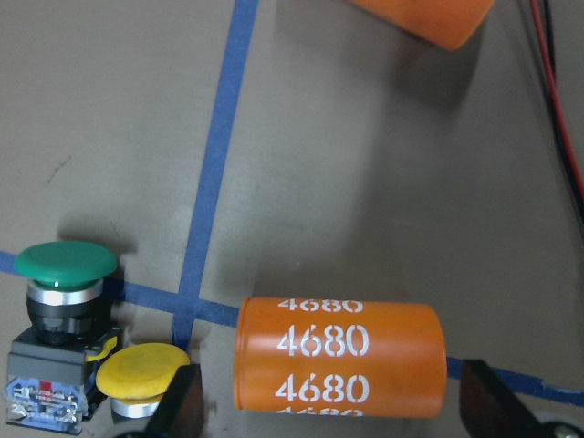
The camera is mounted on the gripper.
1. If I drew a straight line from the green button at column 61, row 265 to the orange cylinder at column 313, row 356, how long would it be?
Options: 106 mm | 66 mm | 275 mm | 171 mm
106 mm
2. How wide is the orange cylinder at column 313, row 356, for grasping purposes?
Options: 44 mm | 26 mm
44 mm
3. What is the longest dimension of the orange cylinder at column 313, row 356?
Options: 695 mm | 163 mm | 79 mm | 337 mm
79 mm
4. From the camera, how far is the orange cylinder at column 313, row 356?
Options: 159 mm | 87 mm
159 mm
